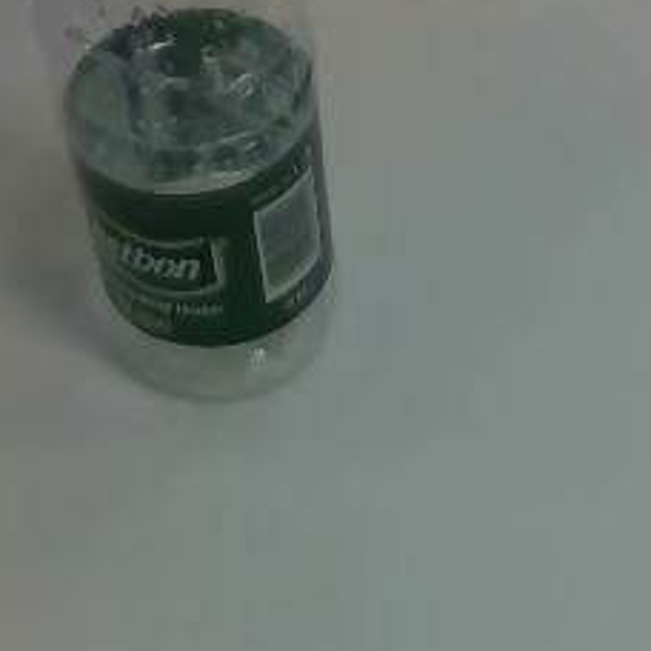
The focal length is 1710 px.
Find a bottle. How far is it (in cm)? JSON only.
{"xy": [172, 27], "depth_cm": 36.1}
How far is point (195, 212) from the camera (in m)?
0.39
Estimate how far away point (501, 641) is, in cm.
40.8
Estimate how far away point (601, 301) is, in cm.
47.4
